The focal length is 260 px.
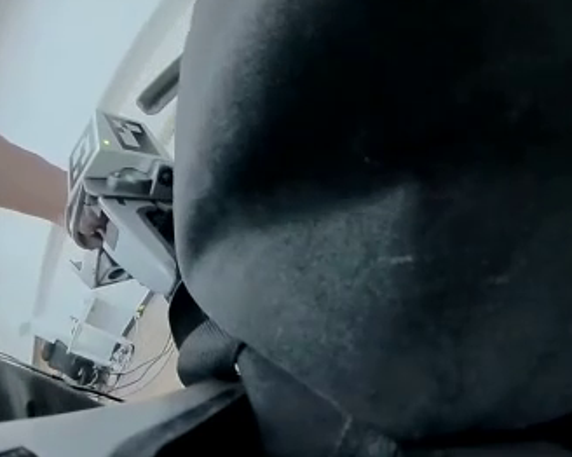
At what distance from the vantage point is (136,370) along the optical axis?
2.332m

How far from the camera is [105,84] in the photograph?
183.5cm

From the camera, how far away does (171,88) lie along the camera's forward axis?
1.058ft

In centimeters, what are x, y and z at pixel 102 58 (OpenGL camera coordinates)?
(-150.7, 142.5, -171.8)

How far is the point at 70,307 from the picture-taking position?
2817 millimetres

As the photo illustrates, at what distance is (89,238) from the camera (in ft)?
0.695

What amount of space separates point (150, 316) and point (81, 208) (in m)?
3.055

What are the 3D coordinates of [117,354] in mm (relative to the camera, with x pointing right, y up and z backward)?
(-2269, -1666, -2941)

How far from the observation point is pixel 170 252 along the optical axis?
172mm

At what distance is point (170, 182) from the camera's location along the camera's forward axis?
0.805 feet

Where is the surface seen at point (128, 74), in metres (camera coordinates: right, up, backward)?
(-1.331, 1.328, -1.884)

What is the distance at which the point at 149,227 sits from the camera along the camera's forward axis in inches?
7.45

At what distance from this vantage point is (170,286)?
16.1 centimetres

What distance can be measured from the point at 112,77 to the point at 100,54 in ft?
0.727

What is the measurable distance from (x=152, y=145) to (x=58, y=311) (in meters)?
4.040
